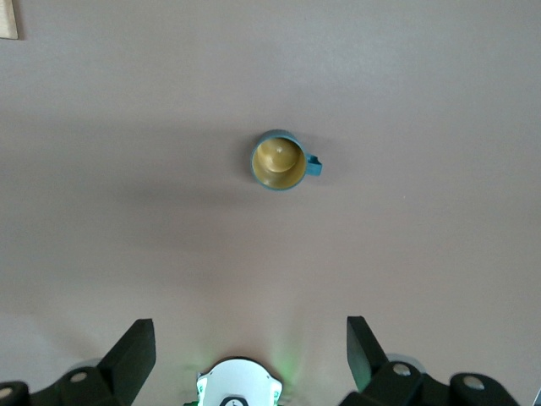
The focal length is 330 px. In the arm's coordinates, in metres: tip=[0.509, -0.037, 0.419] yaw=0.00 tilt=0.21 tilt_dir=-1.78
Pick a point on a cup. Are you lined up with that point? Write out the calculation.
Cup: at (281, 160)
Going straight down, the gripper lands at: (273, 161)
Error right in the image ≈ 0.012 m
Error up in the image ≈ 0.002 m
Image right, in the arm's axes = (cos(yaw), sin(yaw)) = (cos(0.00), sin(0.00)) = (1.000, 0.000)
Image up, in the arm's axes = (-sin(yaw), cos(yaw)) = (0.000, 1.000)
Move = error right × image right + error up × image up = 0.012 × (1.000, 0.000) + 0.002 × (0.000, 1.000) = (0.012, 0.002) m
New position = tip + move = (0.509, -0.037) + (0.012, 0.002) = (0.521, -0.035) m
Length of the move = √(0.012² + 0.002²) = 0.012 m
Lined up (within 0.02 m)? 0.012 < 0.02, so yes
